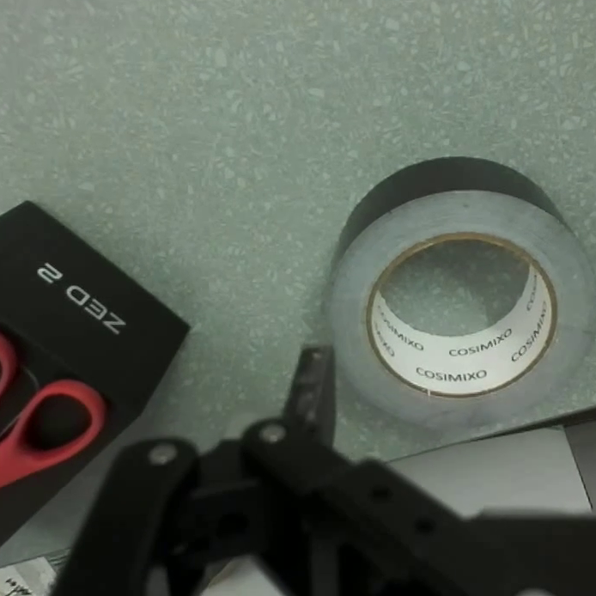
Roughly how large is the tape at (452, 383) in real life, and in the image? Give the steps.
Real span ≈ 12.4 cm
Edge pixels: (437, 158), (484, 423)
Span in pixels = √((484 - 437)² + (423 - 158)²) = 269 px
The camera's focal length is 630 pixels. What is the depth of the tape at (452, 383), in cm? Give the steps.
Distance = focal length · real span / span in pixels = 630 · 12.4 / 269 = 29.0 cm
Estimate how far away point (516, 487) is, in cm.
75.8
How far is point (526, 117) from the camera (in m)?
0.281
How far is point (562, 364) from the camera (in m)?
0.280
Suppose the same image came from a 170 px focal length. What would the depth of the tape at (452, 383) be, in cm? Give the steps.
Distance = focal length · real span / span in pixels = 170 · 12.4 / 269 = 7.8 cm
